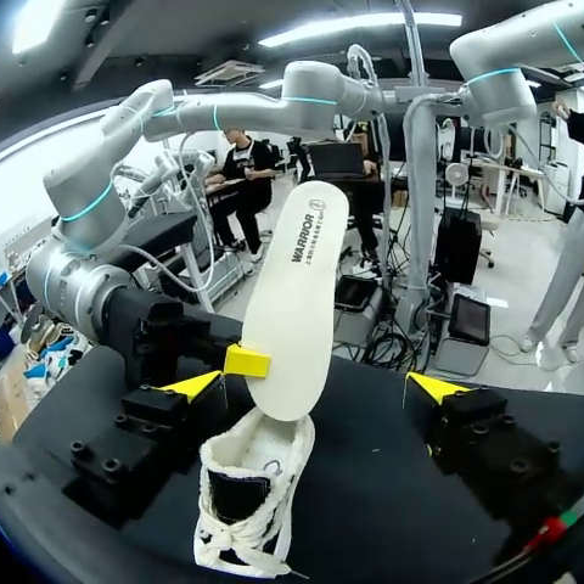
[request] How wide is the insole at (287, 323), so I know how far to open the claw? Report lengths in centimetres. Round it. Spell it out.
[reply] eight centimetres
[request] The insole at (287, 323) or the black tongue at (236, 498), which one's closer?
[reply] the black tongue
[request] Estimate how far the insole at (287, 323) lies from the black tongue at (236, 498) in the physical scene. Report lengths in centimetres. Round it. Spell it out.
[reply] seventeen centimetres
